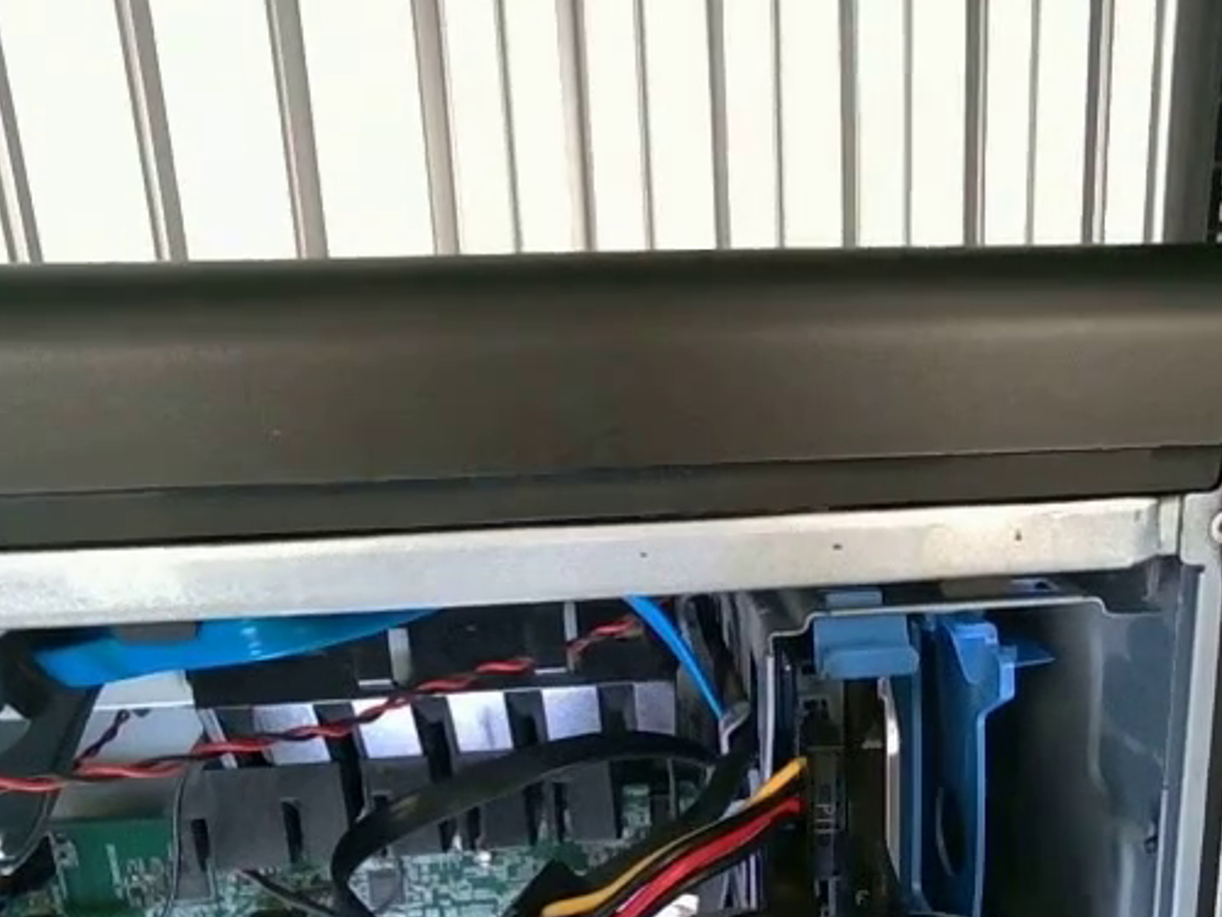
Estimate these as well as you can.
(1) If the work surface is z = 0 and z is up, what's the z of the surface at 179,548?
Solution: About 17.7cm.
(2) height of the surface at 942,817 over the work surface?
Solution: About 12.1cm.
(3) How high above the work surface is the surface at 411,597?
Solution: About 17.7cm.
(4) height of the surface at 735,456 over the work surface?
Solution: About 17.9cm.
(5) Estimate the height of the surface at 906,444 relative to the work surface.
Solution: About 17.9cm.
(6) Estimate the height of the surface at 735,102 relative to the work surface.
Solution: About 0.0cm.
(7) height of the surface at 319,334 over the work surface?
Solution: About 17.7cm.
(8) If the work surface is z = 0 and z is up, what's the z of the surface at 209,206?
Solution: About 0.0cm.
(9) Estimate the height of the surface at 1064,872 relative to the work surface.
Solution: About 12.9cm.
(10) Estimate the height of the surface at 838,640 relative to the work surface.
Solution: About 16.3cm.
